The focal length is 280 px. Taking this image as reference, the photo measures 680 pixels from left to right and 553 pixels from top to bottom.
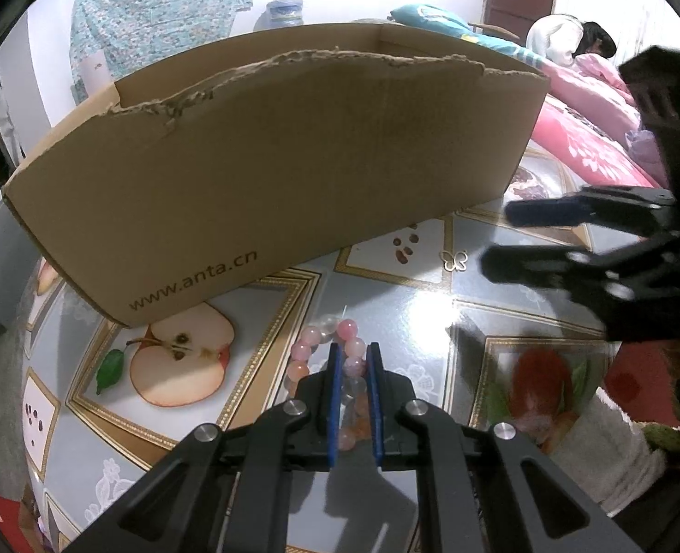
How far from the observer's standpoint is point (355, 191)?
0.136 meters

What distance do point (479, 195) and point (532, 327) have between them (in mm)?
105

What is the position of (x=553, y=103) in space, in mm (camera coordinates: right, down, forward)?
(423, -356, 366)

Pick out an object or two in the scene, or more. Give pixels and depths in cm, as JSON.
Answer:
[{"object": "cardboard box", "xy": [276, 174], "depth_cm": 10.8}]

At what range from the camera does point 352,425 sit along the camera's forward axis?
0.110m

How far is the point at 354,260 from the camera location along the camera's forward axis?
0.163 meters

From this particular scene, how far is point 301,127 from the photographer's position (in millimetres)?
95

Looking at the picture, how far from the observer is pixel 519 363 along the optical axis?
0.123 metres

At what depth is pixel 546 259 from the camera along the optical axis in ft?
0.538

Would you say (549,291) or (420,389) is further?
(549,291)

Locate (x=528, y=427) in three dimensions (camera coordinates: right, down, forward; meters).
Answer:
(0.094, 0.074, 0.103)

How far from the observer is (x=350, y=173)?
0.125 meters

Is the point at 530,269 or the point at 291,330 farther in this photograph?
the point at 530,269

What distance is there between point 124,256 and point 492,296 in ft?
0.627

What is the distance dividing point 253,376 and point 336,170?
0.333ft

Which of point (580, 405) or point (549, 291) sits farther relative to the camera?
point (549, 291)

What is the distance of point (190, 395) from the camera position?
0.115 meters
